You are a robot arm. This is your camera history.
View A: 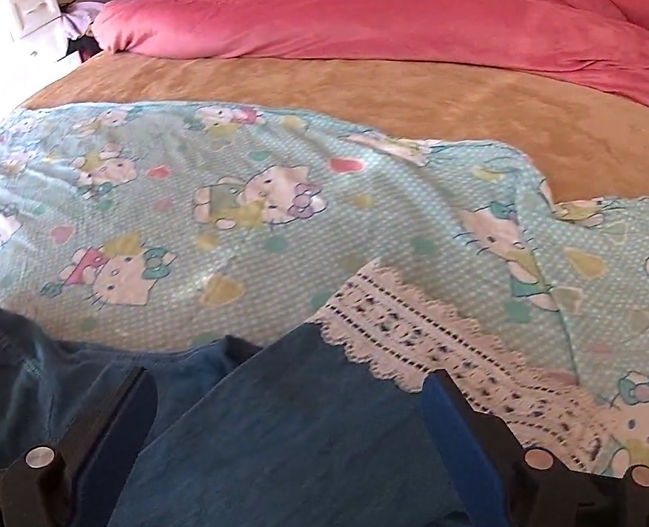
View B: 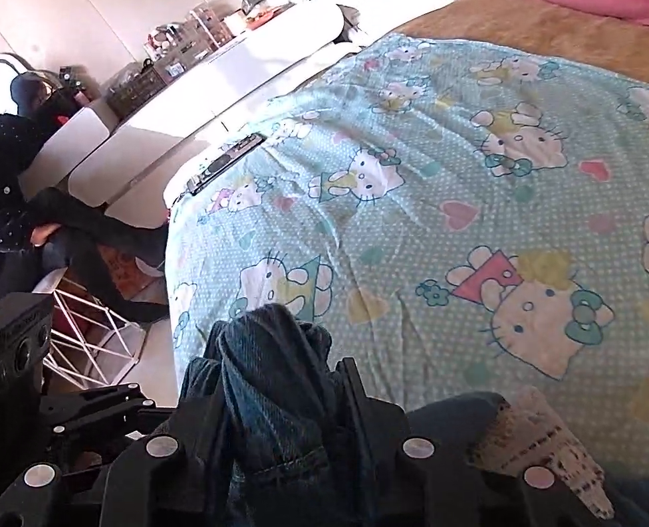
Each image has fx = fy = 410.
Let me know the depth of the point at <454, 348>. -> 0.250 m.
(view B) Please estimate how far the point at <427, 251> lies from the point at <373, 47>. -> 0.608 m.
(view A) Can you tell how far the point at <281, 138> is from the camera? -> 0.443 m.
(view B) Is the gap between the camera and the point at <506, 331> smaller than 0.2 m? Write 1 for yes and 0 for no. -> 0
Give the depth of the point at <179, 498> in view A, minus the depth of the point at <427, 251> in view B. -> -0.133 m.
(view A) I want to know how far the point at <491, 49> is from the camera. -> 0.567 m.
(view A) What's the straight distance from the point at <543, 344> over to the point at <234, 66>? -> 0.641 m.
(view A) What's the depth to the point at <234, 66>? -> 0.645 m.
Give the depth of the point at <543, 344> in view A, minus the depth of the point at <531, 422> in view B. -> 0.087 m.
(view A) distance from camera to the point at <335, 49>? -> 0.619 m.
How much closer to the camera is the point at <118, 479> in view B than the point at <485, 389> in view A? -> 0.169 m.
